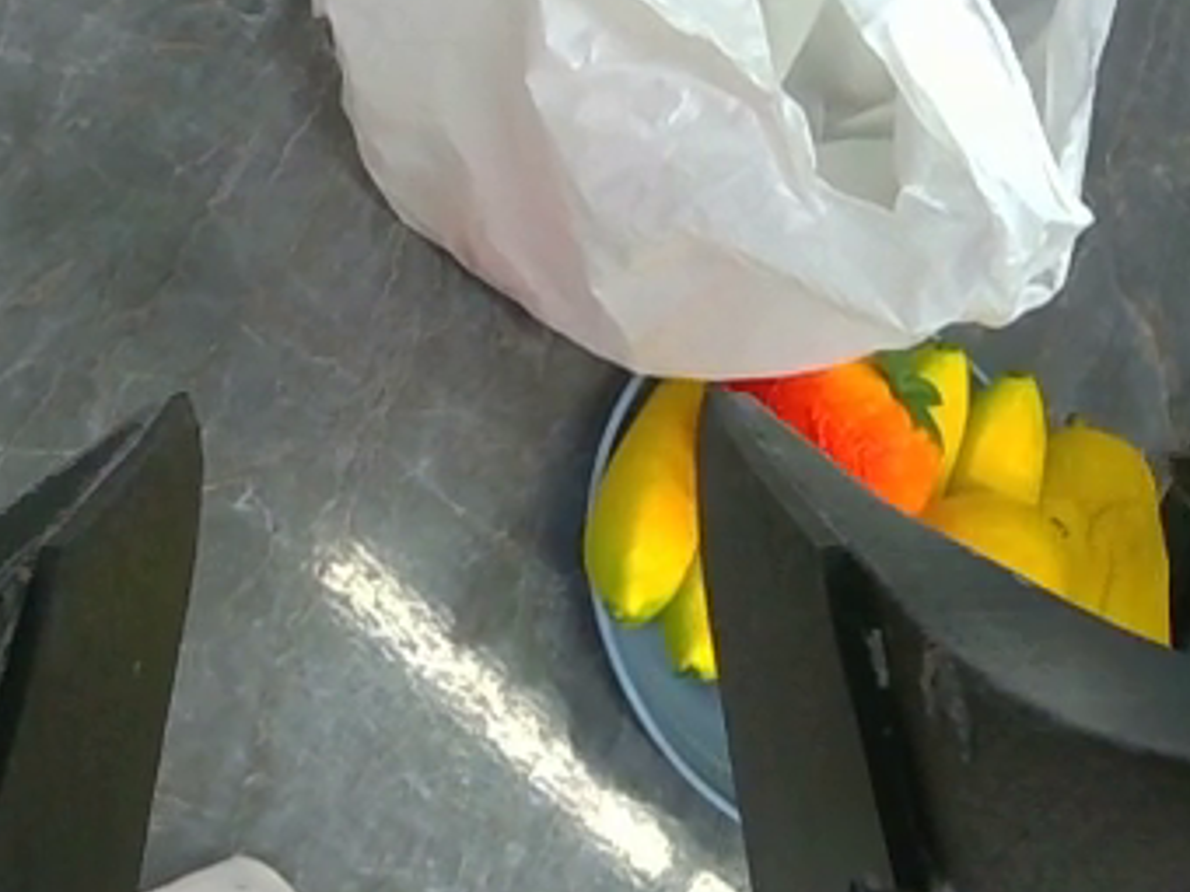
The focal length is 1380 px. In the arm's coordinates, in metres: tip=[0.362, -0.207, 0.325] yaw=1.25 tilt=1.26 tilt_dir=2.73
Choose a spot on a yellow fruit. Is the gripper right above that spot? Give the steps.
Yellow fruit: pixel (638, 550)
Where the gripper would land: (180, 658)
Offset right in the image ~ 0.128 m
Offset up in the image ~ 0.028 m
Image right, in the arm's axes = (cos(yaw), sin(yaw)) = (cos(1.25), sin(1.25)) = (0.315, 0.949)
Image up, in the arm's axes = (-sin(yaw), cos(yaw)) = (-0.949, 0.315)
Move = offset right * image right + offset up * image up = 0.128 * (0.315, 0.949) + 0.028 * (-0.949, 0.315) = (0.014, 0.130) m
Target = tip + move = (0.362, -0.207) + (0.014, 0.130) = (0.376, -0.077) m
Distance to move = sqrt(0.014**2 + 0.130**2) = 0.131 m
Lined up (within 0.02 m)? 0.131 >= 0.02, so no
